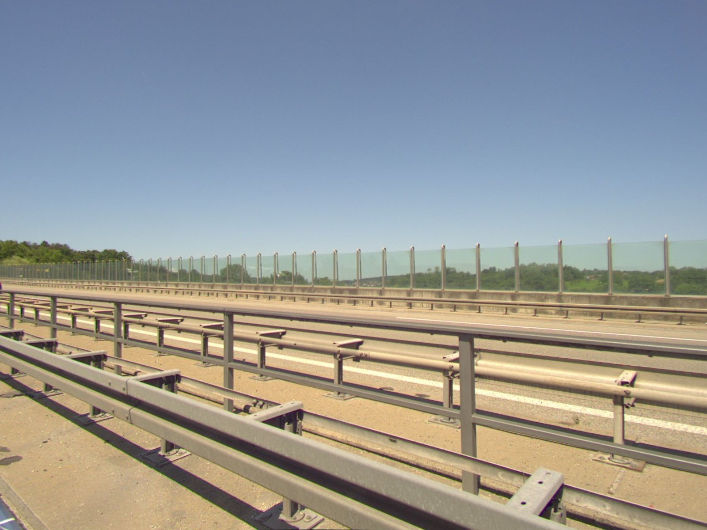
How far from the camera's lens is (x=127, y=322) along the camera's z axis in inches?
315

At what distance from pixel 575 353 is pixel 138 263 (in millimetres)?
46795

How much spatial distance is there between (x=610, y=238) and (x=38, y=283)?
78.4 metres

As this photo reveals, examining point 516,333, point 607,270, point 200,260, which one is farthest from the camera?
point 200,260

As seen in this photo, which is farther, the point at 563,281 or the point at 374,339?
the point at 563,281

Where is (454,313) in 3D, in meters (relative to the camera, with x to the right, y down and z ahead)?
(5.18, 2.44, 23.42)

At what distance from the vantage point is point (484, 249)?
78.8 ft

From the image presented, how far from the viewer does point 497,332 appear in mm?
14468

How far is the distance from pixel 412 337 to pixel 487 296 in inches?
486

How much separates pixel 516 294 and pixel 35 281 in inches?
3024

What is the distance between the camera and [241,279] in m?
36.0

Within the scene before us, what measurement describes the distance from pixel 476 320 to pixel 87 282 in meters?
53.8

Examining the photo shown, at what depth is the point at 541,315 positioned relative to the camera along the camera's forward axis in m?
22.0

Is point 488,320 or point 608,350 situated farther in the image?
point 488,320

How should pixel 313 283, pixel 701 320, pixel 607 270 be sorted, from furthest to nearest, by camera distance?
pixel 313 283
pixel 607 270
pixel 701 320

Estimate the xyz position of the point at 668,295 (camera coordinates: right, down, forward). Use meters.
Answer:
(12.92, 1.22, 19.24)

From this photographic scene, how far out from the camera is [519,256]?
22937 mm

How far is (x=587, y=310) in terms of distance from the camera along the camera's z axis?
19.8 metres

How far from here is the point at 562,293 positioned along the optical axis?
2155 cm

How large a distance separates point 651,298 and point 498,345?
40.7 feet

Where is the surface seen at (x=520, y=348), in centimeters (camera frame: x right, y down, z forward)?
(387, 190, 1062)

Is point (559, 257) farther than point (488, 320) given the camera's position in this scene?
Yes

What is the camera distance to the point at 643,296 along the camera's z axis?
19.7m
